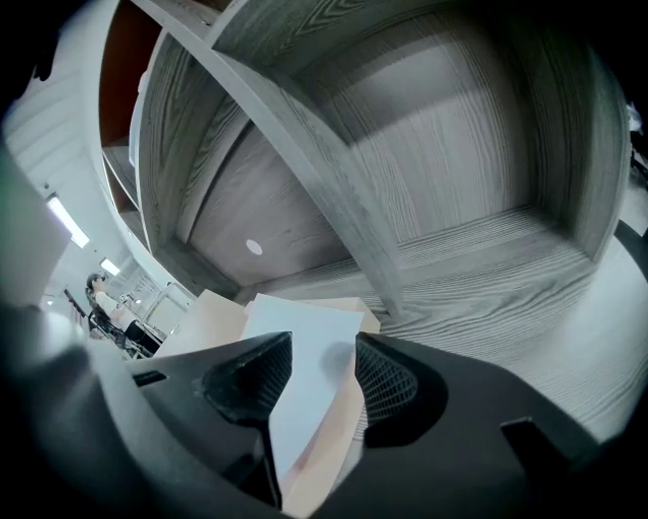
[request] hey which is further back, point (304, 203) or the slanted wooden divider at pixel (334, 203)
[reply] point (304, 203)
[request] Which is the closer of the two, point (327, 252) or point (430, 141)?
[reply] point (430, 141)
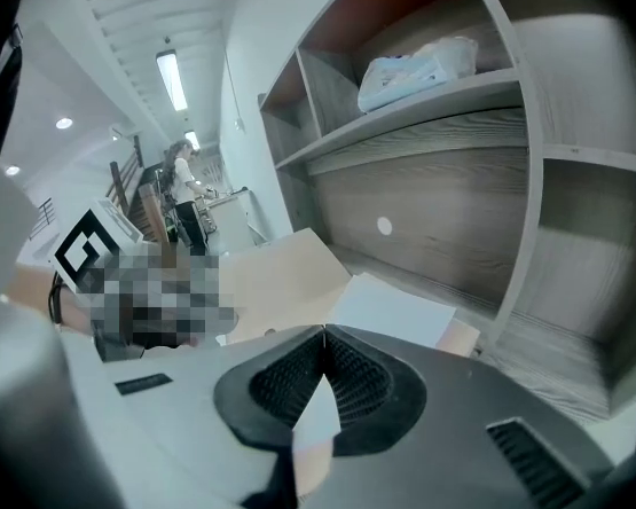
[request] hey which is further back, point (256, 288) or the sheet at pixel (400, 306)
[reply] point (256, 288)
[request] Which is the closer of the two, point (320, 271) or point (468, 196)?
[reply] point (468, 196)
